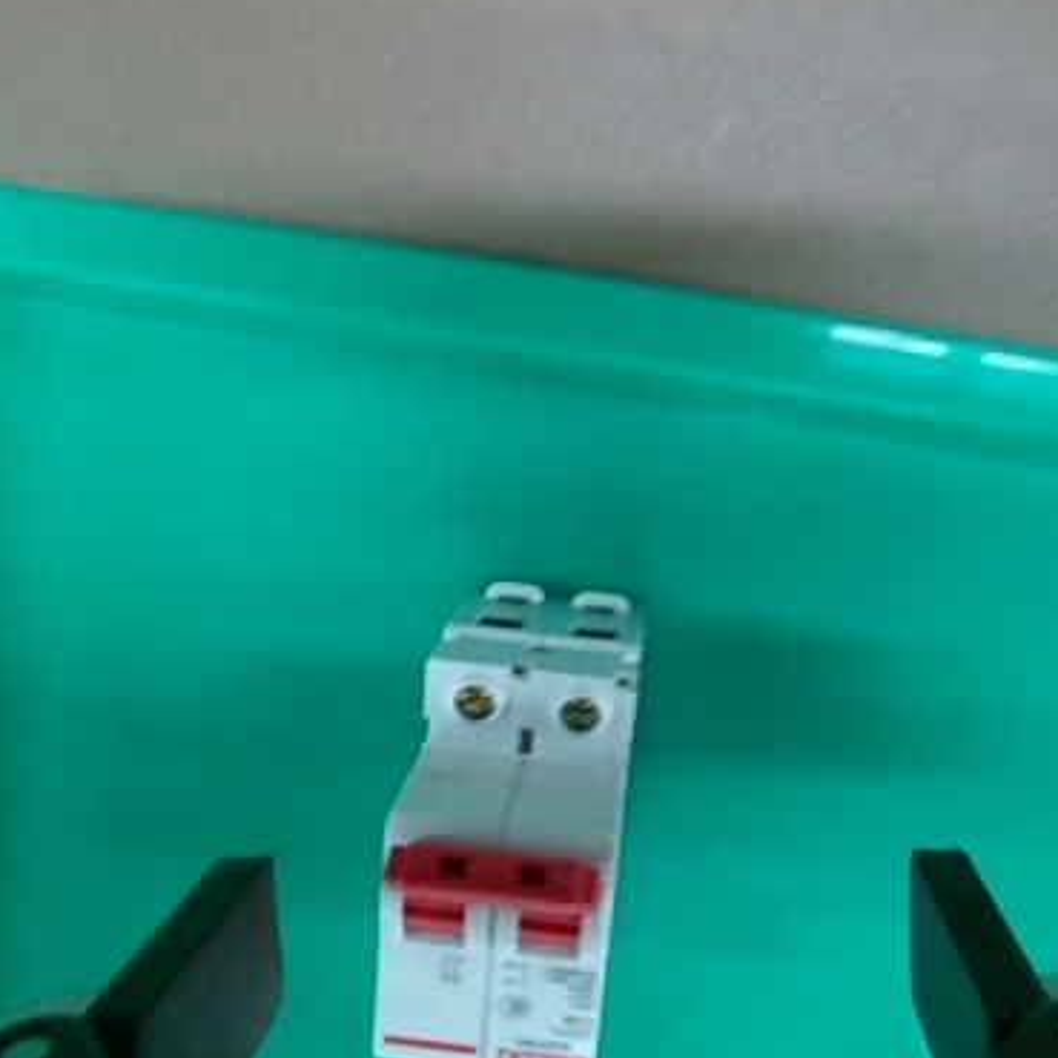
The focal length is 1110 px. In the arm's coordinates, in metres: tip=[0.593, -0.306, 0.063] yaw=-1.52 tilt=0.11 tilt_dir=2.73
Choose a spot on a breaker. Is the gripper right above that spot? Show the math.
Breaker: pixel (508, 830)
Going straight down, the gripper lands at: (594, 870)
Gap right in the picture: about -0.014 m
Gap up in the picture: about 0.004 m
Picture right, in the arm's axes = (cos(yaw), sin(yaw)) = (cos(-1.52), sin(-1.52)) = (0.051, -0.999)
Picture up, in the arm's axes = (-sin(yaw), cos(yaw)) = (0.999, 0.051)
Move = gap right * picture right + gap up * picture up = -0.014 * (0.051, -0.999) + 0.004 * (0.999, 0.051) = (0.003, 0.014) m
Target = tip + move = (0.593, -0.306) + (0.003, 0.014) = (0.596, -0.292) m
Distance to move = sqrt(0.003^2 + 0.014^2) = 0.014 m
Lined up (within 0.02 m)? 0.014 < 0.02, so yes
